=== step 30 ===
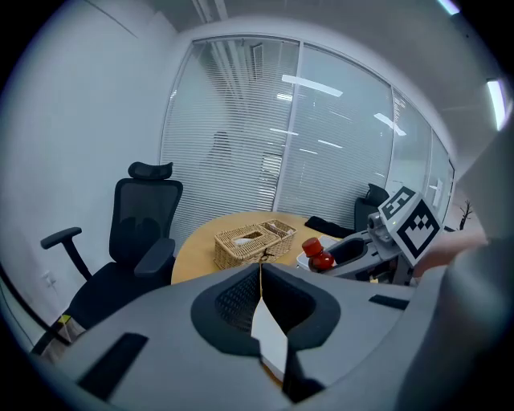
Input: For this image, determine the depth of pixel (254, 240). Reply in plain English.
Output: The depth is 32.9 centimetres.
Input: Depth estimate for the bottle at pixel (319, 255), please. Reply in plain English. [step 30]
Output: Depth: 17.1 centimetres.
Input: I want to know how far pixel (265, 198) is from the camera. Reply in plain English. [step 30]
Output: Maybe 94.1 centimetres.
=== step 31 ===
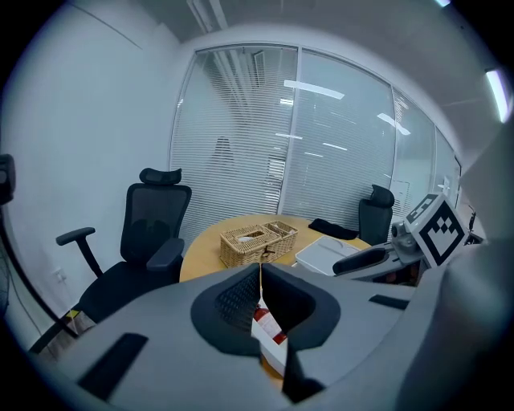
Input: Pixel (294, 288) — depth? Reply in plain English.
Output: About 6.1 centimetres from the camera.
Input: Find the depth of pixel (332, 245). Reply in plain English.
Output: 39.7 centimetres from the camera.
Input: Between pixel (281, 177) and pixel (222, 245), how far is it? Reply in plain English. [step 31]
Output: They're about 72.4 centimetres apart.
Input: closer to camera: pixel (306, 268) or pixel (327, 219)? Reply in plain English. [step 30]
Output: The closer one is pixel (306, 268).
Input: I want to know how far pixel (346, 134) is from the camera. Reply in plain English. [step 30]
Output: Somewhere near 77.8 centimetres.
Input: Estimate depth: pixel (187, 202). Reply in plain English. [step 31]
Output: Roughly 76.0 centimetres from the viewpoint.
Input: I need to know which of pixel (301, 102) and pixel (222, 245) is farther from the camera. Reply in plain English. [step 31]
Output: It's pixel (301, 102).
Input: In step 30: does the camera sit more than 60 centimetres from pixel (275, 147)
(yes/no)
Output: yes
